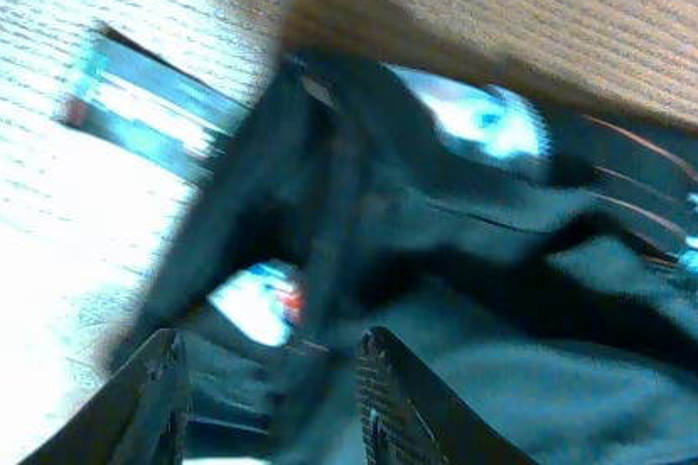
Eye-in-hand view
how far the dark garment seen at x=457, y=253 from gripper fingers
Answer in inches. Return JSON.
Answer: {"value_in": 4.0}
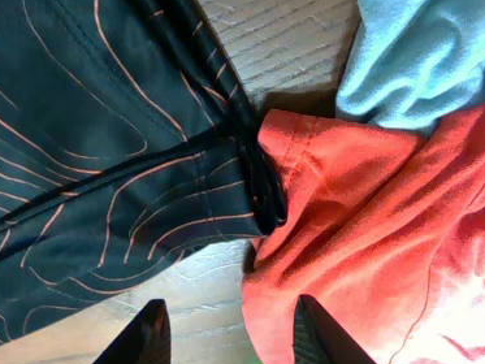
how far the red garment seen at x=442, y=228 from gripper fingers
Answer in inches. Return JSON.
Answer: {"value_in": 4.3}
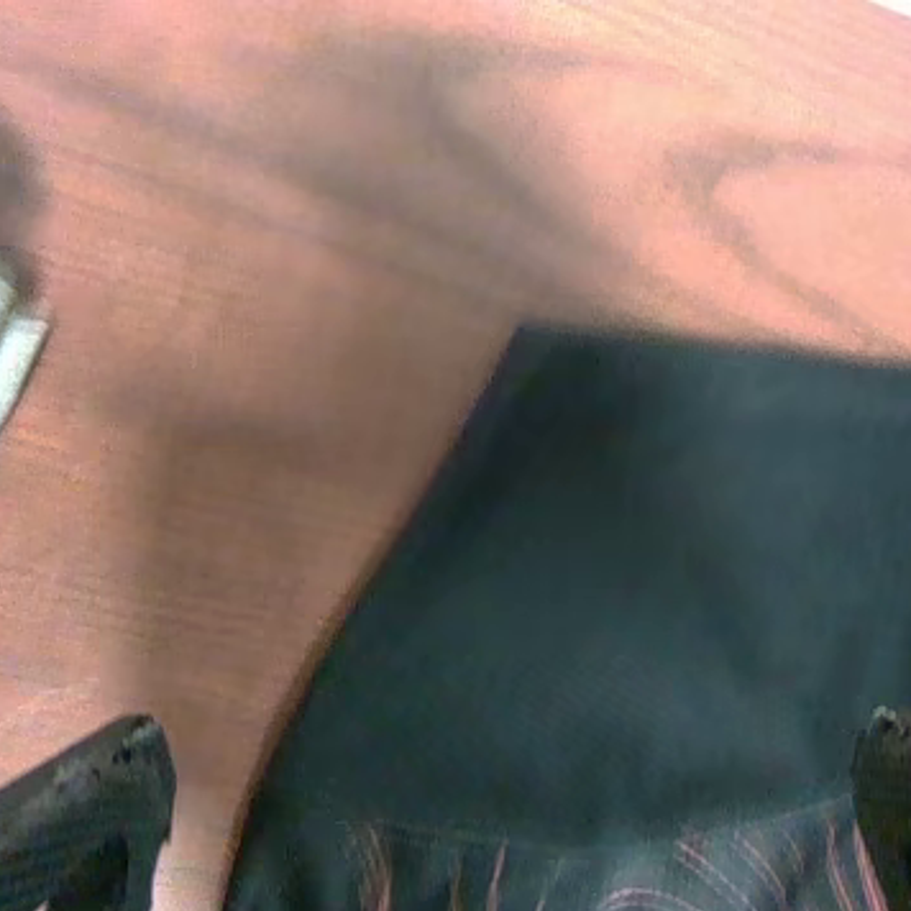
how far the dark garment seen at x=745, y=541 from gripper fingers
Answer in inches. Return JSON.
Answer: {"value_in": 5.3}
